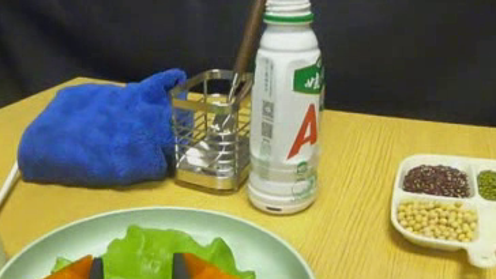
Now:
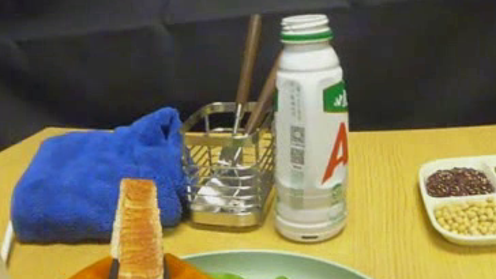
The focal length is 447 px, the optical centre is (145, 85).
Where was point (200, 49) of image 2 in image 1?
[224, 17]
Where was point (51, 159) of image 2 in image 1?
[62, 107]
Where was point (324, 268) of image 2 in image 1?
[269, 242]
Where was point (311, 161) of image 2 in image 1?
[278, 136]
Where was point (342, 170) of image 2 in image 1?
[310, 149]
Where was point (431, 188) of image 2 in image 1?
[406, 181]
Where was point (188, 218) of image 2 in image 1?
[172, 175]
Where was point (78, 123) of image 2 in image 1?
[104, 75]
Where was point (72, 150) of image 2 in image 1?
[83, 100]
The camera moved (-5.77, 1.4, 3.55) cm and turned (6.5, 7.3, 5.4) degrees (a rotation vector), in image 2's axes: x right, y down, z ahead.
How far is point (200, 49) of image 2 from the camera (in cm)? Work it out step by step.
Match in image 1: (224, 17)
Lens distortion: too large to triangulate
Estimated depth ~ 72.7 cm
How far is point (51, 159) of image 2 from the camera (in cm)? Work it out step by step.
Match in image 1: (62, 107)
Lens distortion: too large to triangulate
Estimated depth ~ 43.7 cm
